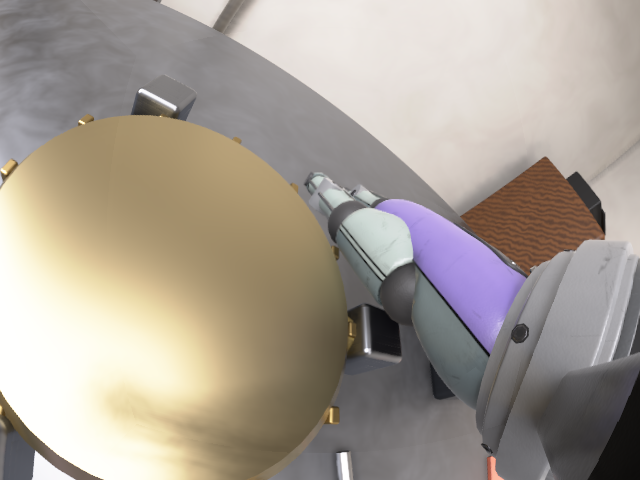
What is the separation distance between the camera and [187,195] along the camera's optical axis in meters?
0.07

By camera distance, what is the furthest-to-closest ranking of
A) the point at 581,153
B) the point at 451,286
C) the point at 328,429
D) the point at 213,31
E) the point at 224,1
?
1. the point at 581,153
2. the point at 224,1
3. the point at 213,31
4. the point at 328,429
5. the point at 451,286

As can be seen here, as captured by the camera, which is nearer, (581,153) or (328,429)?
(328,429)

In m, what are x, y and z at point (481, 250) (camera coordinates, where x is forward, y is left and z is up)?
(0.069, -0.047, -0.003)

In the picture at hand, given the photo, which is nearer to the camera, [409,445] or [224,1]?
[409,445]

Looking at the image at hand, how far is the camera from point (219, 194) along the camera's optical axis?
0.08 m

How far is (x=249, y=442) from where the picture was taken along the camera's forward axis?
0.05 metres

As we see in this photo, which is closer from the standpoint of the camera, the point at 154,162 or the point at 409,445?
the point at 154,162

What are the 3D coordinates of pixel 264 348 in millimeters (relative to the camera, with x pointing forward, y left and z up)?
(65, 14, -28)

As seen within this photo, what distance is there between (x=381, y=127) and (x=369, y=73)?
11.52 inches

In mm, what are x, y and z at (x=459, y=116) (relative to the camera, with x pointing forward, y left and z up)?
(1164, -713, 631)

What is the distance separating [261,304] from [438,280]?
0.05 metres

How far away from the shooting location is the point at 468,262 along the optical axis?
0.07 m

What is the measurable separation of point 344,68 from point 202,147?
1.21 meters

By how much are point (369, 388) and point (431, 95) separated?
1311 millimetres

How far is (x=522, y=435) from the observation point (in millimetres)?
29

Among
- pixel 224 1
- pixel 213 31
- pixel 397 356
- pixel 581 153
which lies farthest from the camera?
pixel 581 153

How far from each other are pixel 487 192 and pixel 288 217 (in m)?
1.83

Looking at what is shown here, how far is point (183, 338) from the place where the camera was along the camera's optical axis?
0.175ft

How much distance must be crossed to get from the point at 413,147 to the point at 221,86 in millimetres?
1253

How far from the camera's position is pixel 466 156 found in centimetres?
134.1

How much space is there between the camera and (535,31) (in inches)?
28.42

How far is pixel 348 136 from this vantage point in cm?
45.9
